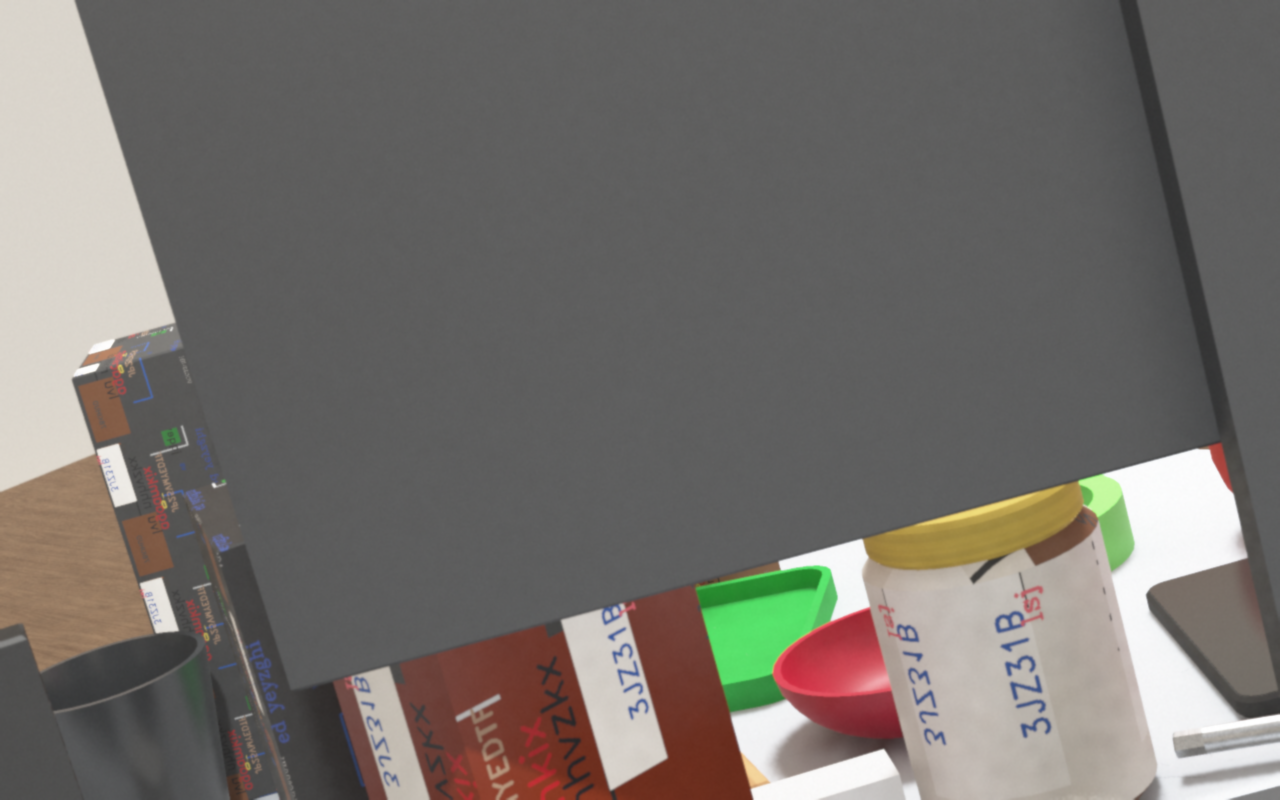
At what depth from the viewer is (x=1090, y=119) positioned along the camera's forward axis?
2.388ft

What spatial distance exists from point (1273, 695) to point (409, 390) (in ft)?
1.168

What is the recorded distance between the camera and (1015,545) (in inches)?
34.12

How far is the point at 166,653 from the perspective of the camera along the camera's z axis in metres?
1.114

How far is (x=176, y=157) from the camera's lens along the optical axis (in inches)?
28.47

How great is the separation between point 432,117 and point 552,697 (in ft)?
0.609

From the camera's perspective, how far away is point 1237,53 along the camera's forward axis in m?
0.699

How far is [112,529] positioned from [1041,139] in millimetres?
4420

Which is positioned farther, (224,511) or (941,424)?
(224,511)

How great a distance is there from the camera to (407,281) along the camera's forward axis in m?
0.732

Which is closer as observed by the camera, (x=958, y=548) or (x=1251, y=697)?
(x=958, y=548)

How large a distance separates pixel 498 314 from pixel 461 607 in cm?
8.1

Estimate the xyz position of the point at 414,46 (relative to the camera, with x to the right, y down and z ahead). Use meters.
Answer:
(-0.058, -0.091, 0.719)

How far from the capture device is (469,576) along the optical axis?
0.750 metres

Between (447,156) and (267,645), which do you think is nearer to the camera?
(447,156)

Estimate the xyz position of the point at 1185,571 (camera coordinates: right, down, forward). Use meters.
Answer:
(0.217, 0.068, 1.107)

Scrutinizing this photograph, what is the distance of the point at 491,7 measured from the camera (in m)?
0.717
